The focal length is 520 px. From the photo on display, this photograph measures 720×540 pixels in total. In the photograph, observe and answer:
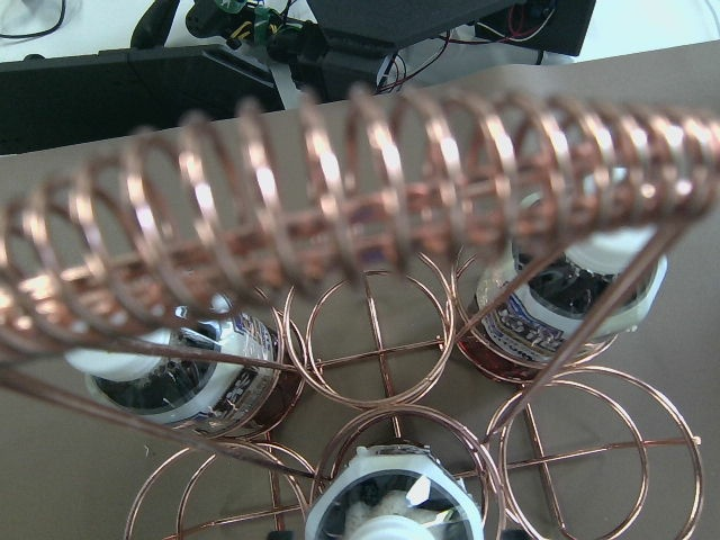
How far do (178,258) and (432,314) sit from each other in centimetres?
31.3

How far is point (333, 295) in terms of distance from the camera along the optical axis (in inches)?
15.36

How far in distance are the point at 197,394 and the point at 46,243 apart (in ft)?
0.452

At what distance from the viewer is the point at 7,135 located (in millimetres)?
499

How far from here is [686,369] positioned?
0.349 m

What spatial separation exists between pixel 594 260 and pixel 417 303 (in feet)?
0.721

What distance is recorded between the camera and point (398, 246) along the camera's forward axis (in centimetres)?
7.8

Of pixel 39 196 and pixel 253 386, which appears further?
pixel 253 386

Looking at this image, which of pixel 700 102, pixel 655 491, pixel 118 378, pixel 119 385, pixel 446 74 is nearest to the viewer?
pixel 118 378

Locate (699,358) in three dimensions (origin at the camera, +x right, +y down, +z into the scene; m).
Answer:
(0.228, 0.057, 0.351)

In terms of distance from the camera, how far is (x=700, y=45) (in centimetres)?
42.8

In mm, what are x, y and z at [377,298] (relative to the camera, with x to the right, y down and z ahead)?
(12, 19, 387)

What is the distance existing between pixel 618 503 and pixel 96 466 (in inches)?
13.75

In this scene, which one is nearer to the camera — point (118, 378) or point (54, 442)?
point (118, 378)

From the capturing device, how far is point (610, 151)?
3.16 inches

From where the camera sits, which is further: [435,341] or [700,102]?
[700,102]

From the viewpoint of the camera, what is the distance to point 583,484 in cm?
33.3

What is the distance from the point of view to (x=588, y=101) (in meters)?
0.420

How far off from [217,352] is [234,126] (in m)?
0.292

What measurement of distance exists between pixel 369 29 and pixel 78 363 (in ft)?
1.180

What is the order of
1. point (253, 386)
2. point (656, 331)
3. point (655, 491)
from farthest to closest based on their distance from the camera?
point (656, 331) > point (655, 491) > point (253, 386)

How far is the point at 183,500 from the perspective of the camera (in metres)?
0.353

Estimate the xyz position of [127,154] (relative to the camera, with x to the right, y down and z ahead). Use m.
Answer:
(-0.041, -0.021, 0.093)
